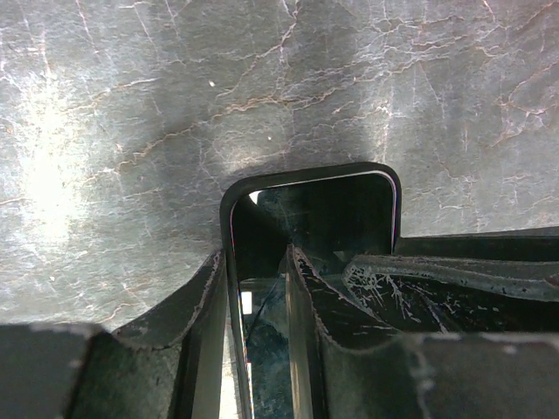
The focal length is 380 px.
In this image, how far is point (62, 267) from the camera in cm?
13.5

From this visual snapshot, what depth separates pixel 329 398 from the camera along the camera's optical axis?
0.195ft

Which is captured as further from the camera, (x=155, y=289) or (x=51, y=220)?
(x=155, y=289)

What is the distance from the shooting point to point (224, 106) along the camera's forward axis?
0.14m

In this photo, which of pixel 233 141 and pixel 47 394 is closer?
pixel 47 394

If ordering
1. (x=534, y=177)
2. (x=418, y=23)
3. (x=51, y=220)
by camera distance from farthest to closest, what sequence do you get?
(x=534, y=177)
(x=418, y=23)
(x=51, y=220)

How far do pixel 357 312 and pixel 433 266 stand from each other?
4.1 cm

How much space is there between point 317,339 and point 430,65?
0.13 meters

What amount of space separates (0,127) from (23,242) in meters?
0.04

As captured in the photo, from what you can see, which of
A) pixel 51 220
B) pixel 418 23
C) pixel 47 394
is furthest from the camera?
pixel 418 23

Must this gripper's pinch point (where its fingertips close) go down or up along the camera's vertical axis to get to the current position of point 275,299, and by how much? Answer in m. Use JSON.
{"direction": "down", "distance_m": 0.019}

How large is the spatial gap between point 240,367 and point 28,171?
0.373 feet

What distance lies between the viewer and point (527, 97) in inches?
7.03

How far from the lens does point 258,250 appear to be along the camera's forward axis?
0.499 ft

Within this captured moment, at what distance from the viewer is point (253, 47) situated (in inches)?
5.23

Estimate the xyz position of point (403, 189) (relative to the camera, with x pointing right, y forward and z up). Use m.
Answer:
(0.056, 0.173, 0.009)

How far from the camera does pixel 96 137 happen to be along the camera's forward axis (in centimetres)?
12.5

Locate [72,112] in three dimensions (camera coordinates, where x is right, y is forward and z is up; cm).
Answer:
(-6.8, 12.1, 3.2)

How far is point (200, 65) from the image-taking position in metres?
0.13

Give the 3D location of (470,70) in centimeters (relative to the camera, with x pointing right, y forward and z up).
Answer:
(8.1, 16.4, 6.0)

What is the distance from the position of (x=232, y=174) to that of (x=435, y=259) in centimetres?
7.9

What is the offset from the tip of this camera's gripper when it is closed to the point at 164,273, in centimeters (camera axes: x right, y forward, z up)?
(-3.7, 0.0, -0.7)

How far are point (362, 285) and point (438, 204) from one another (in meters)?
0.07

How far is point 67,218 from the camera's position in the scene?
130 mm

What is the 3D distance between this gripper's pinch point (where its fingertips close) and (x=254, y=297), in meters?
0.02

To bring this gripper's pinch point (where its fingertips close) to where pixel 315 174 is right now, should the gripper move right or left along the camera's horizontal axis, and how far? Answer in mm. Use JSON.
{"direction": "right", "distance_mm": 23}

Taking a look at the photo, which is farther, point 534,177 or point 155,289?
point 534,177
